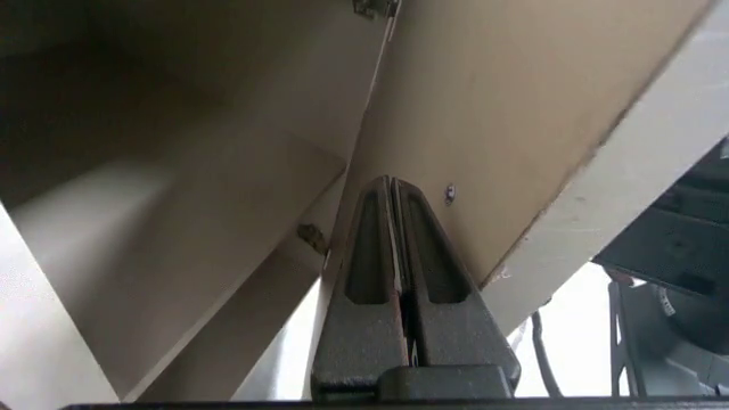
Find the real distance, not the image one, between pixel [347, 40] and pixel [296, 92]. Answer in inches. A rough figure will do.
The distance is about 4 inches.

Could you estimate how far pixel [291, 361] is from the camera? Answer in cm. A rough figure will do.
The depth is 67 centimeters.

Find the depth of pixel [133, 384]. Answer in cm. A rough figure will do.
Roughly 26 centimeters from the viewpoint.

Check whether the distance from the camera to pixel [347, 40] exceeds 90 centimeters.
Nope

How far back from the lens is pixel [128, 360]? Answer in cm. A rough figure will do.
Close to 27 centimeters.

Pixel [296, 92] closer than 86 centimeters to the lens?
Yep

